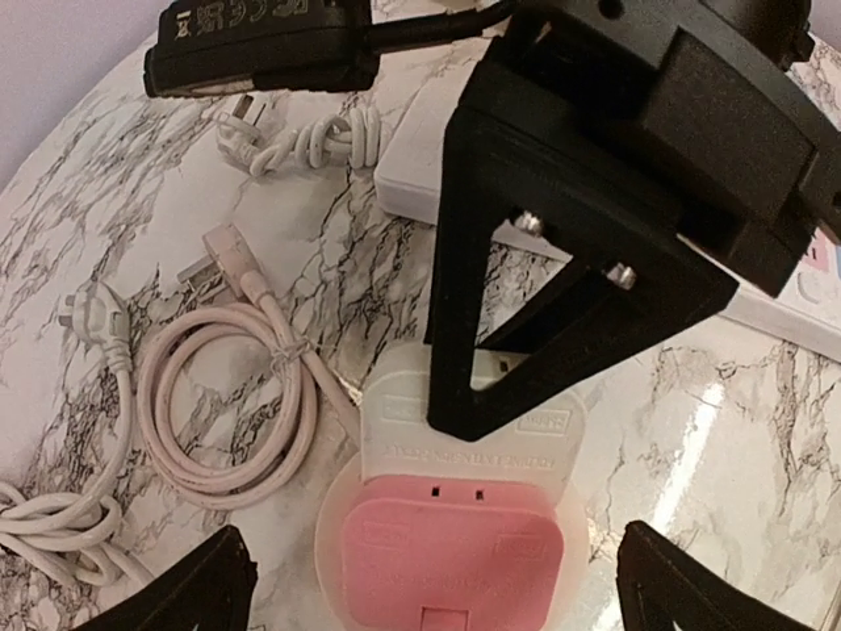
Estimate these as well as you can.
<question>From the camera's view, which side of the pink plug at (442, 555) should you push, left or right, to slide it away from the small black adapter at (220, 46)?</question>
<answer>Left</answer>
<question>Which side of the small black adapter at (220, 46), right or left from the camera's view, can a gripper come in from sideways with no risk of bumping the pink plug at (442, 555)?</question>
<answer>Left</answer>
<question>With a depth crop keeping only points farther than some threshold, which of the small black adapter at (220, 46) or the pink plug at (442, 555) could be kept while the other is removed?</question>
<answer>The pink plug</answer>
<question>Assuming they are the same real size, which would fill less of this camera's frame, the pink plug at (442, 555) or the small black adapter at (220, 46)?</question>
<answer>The pink plug</answer>
